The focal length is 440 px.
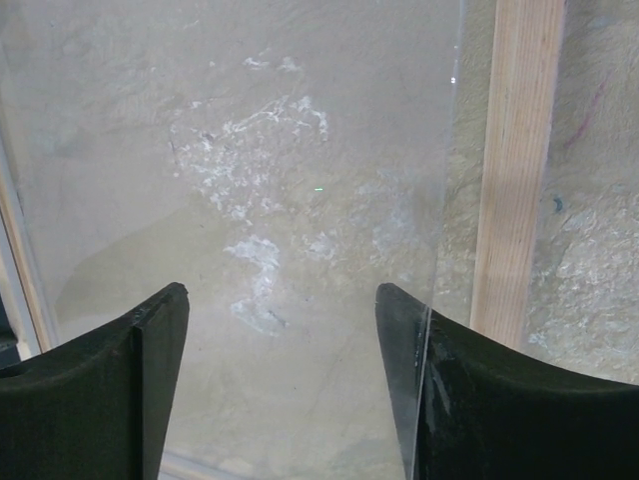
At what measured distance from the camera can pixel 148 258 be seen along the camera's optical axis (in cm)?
26.1

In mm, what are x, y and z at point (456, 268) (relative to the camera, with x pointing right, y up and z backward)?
(61, -13, -199)

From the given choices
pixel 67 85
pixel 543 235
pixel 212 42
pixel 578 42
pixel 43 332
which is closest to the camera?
pixel 578 42

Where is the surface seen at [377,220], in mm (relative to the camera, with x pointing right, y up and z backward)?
(27, 9, -204)

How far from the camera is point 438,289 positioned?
0.205 meters

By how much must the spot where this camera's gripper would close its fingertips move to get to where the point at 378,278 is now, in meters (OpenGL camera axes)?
(0.041, -0.001, -0.064)

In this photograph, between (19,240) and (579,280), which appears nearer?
(579,280)

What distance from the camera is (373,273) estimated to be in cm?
21.3

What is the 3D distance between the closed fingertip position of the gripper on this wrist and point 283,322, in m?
0.097

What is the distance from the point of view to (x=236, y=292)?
0.246 metres

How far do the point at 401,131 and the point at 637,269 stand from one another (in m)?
0.105

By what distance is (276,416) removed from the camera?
26.5 cm

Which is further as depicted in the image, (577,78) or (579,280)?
(579,280)

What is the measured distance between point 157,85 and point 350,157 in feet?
0.359

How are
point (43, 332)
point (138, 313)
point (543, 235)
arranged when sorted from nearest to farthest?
point (138, 313) → point (543, 235) → point (43, 332)

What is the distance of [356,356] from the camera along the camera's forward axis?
23.1cm

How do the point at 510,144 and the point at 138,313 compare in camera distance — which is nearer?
the point at 138,313

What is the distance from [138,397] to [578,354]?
7.13 inches

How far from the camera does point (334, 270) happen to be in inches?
8.65

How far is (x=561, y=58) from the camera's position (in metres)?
0.161

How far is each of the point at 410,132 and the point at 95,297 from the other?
0.236 meters

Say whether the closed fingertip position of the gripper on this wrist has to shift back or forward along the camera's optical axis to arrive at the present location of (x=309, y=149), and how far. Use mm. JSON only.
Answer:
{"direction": "forward", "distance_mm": 55}

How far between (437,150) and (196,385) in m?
0.211

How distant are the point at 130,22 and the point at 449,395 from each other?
226 millimetres

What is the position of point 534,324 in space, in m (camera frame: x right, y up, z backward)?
(0.093, -0.037, -0.195)

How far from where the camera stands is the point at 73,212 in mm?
271

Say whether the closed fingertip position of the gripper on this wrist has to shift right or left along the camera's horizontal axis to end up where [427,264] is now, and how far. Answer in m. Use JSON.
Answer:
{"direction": "right", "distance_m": 0.062}
